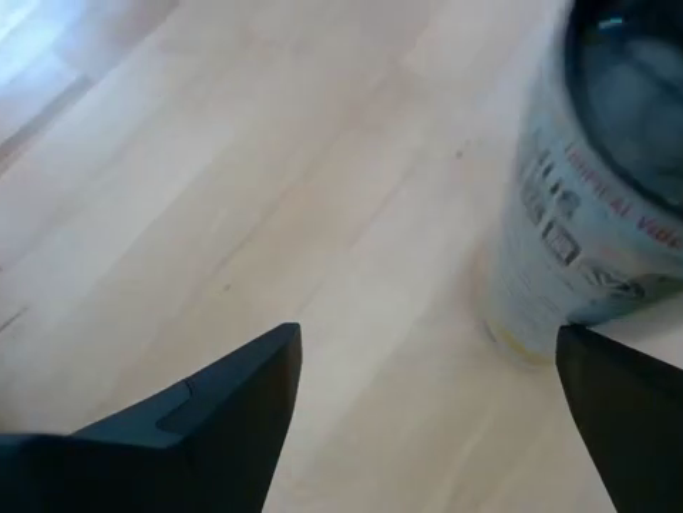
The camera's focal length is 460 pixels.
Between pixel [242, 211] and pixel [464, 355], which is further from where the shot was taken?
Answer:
Pixel [242, 211].
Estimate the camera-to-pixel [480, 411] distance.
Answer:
192 mm.
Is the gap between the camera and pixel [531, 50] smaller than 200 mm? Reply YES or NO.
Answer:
NO.
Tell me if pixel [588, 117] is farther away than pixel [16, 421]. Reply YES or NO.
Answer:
NO.
